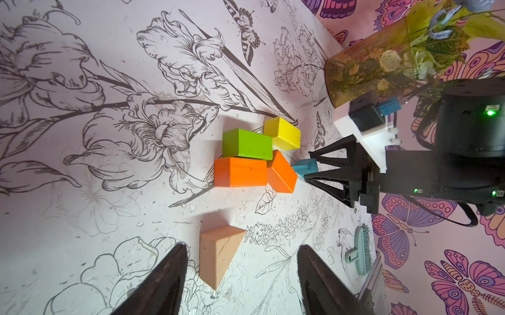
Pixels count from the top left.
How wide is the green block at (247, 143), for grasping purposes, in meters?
Roughly 0.029 m
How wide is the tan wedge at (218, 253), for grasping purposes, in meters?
Roughly 0.036 m
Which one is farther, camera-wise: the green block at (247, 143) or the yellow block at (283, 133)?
The yellow block
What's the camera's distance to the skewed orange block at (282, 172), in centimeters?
Roughly 24.5 cm
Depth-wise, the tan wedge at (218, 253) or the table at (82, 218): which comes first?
The table
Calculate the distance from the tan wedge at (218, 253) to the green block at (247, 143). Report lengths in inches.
Roughly 4.3 in
